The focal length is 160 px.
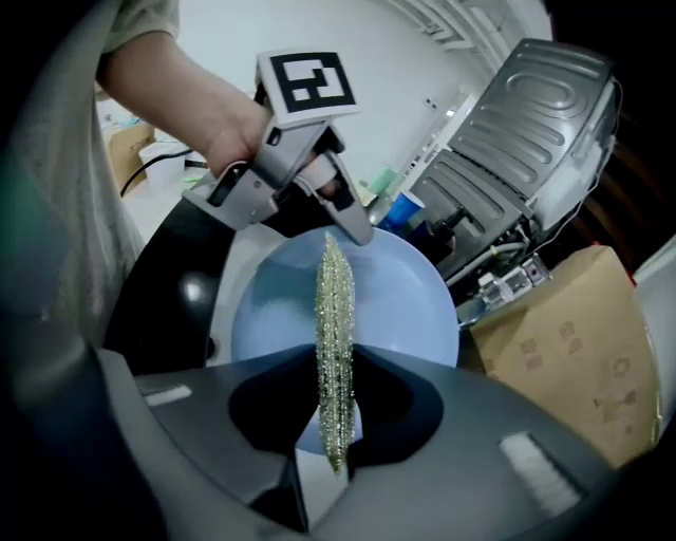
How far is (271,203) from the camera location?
118 mm

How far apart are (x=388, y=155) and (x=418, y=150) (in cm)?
45.9

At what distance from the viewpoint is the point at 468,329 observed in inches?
10.42

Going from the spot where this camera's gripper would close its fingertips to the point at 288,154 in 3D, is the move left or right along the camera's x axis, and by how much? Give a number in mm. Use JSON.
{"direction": "left", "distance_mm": 27}

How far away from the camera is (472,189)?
47.4 centimetres

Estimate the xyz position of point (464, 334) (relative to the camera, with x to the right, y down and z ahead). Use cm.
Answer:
(23.4, 13.2, 24.9)

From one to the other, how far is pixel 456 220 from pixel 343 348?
31.2cm

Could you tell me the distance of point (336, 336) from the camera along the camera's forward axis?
0.264 feet

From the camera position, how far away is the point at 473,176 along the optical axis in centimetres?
46.6

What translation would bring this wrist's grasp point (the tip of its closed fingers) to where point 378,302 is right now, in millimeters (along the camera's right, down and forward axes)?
(54, -6, 94)

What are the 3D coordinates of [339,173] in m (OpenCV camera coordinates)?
(-0.002, -0.074, 0.118)

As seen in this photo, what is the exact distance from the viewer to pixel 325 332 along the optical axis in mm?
81

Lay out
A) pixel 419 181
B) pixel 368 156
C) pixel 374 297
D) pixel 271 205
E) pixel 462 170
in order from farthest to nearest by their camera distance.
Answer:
pixel 368 156, pixel 419 181, pixel 462 170, pixel 374 297, pixel 271 205

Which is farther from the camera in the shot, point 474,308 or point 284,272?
point 474,308

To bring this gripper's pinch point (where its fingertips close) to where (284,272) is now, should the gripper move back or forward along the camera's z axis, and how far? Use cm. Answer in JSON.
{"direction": "forward", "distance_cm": 6.1}

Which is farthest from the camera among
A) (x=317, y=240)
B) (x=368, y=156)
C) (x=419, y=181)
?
(x=368, y=156)

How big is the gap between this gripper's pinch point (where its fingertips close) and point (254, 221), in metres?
0.11

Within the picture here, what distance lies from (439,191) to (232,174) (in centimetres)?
76.6

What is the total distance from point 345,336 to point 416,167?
262.3cm

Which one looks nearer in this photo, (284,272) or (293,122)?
(293,122)

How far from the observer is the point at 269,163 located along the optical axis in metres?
0.09

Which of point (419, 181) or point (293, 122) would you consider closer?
point (293, 122)

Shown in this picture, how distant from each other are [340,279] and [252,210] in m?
0.09

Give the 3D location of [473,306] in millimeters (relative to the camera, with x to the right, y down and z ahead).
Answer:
(223, 70, 222)

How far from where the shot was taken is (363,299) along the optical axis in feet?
0.65

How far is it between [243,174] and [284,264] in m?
0.10

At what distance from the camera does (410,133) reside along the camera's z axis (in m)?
1.63
